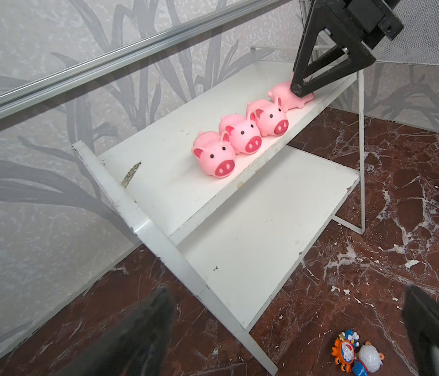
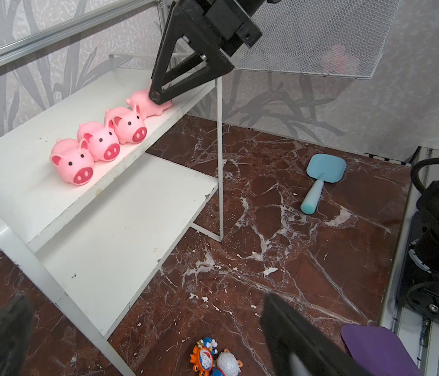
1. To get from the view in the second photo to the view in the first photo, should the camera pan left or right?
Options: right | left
left
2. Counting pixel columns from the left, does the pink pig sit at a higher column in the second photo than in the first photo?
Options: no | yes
no
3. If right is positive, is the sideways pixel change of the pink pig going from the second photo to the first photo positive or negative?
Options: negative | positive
positive
